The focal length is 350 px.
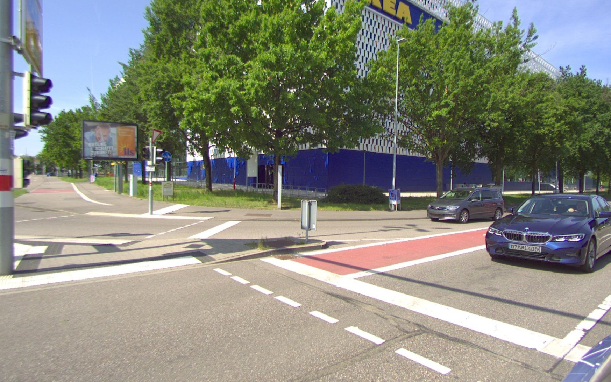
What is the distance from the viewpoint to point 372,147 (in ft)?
137

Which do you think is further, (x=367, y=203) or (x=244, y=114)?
(x=367, y=203)

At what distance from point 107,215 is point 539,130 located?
3204cm

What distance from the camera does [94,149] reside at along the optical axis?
26030 mm

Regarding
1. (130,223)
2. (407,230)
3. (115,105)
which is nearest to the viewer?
(407,230)

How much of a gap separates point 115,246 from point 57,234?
3.07m

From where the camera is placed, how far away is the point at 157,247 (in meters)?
8.15

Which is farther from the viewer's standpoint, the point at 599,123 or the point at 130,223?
the point at 599,123

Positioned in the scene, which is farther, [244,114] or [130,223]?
[244,114]

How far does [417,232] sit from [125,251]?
28.6 ft

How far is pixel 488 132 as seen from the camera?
101 feet

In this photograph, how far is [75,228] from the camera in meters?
11.2

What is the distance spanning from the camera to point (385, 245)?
895 cm

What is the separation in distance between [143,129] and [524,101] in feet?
111

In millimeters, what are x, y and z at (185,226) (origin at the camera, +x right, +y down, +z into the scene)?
(-4292, 1229, 12568)

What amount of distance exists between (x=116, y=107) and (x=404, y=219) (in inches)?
1300

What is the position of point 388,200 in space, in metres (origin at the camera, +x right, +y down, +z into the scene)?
(5.96, 0.69, 24.74)

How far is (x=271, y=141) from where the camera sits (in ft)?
72.7

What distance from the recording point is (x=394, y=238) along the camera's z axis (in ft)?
33.6

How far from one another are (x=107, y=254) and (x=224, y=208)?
11.8 meters

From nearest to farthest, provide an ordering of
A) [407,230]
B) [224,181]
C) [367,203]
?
[407,230] → [367,203] → [224,181]

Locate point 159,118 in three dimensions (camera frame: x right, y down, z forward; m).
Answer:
(-11.54, -5.54, 27.70)

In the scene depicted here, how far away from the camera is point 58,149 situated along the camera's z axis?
7026 centimetres
